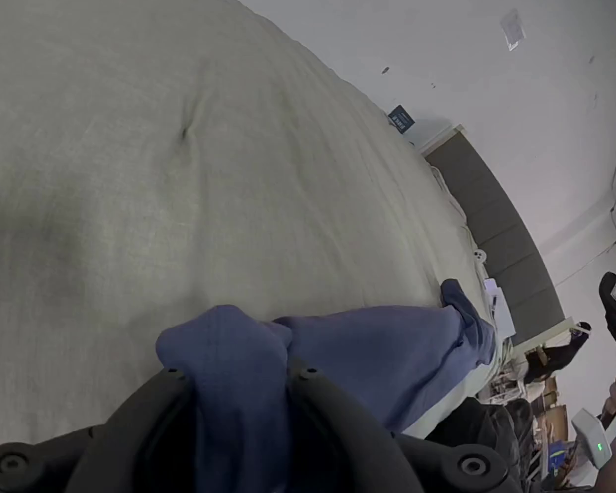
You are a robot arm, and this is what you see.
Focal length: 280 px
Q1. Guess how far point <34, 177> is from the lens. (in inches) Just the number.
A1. 3.2

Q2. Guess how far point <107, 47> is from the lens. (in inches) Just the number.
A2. 5.6

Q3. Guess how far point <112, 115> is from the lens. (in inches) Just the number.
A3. 5.0

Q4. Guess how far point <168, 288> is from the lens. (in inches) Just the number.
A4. 4.6

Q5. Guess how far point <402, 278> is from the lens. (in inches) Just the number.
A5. 13.7

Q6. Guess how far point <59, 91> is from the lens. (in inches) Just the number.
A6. 4.0

